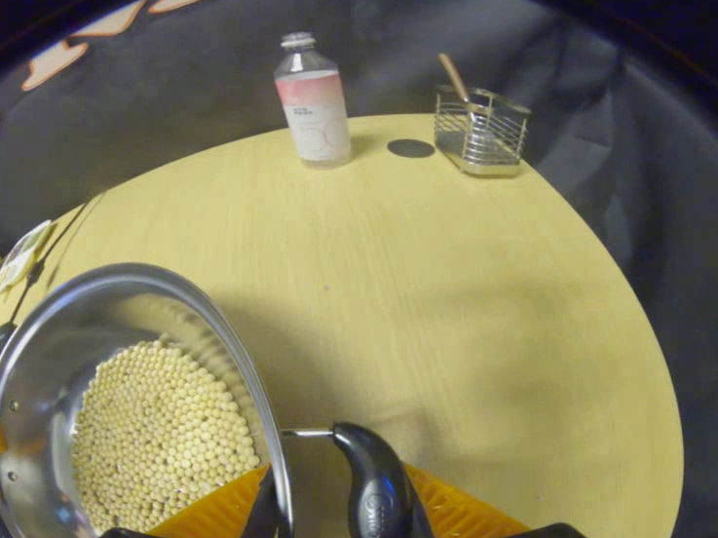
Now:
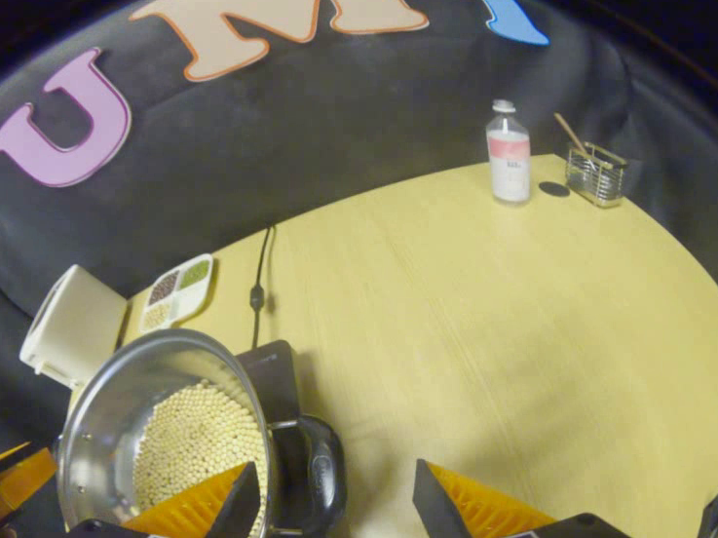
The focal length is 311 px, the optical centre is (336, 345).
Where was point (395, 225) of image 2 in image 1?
[175, 193]
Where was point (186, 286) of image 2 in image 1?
[23, 252]
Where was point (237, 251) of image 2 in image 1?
[71, 217]
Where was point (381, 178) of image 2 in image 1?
[208, 138]
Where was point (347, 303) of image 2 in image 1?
hidden
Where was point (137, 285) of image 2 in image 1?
[8, 245]
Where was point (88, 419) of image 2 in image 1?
moved
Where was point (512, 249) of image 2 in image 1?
[258, 224]
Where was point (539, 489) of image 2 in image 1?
hidden
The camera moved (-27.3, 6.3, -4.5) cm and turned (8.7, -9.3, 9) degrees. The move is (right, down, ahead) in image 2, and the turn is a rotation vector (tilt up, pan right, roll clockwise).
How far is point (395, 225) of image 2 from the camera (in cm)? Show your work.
In image 1: (175, 193)
Lens distortion: too large to triangulate
Depth by eye ≈ 43.4 cm
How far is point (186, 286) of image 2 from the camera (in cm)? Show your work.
In image 1: (23, 252)
Lens distortion: too large to triangulate
Depth by eye ≈ 47.7 cm
